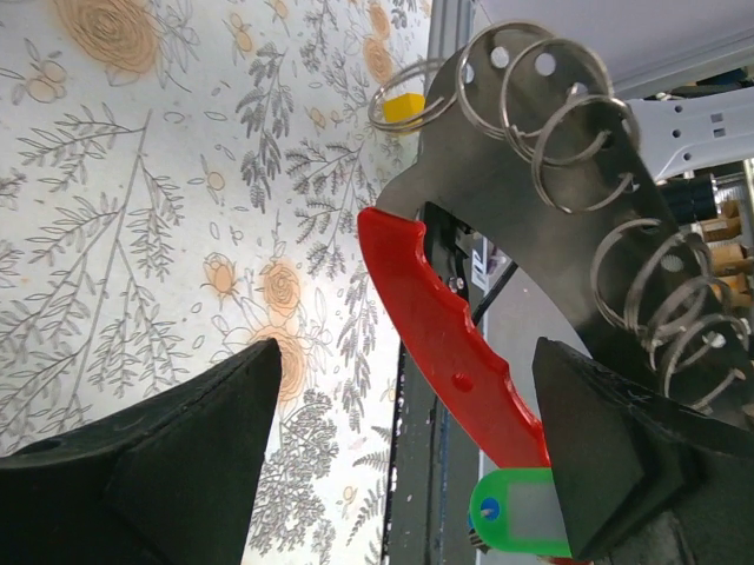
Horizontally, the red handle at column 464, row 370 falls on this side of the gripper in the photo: right
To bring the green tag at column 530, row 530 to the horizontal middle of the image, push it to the left.
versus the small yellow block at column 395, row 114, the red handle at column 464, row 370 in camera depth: closer
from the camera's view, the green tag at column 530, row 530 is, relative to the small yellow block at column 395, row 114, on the right.
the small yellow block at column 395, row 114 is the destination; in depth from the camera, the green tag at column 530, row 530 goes farther
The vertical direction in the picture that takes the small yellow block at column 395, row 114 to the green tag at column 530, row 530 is down.
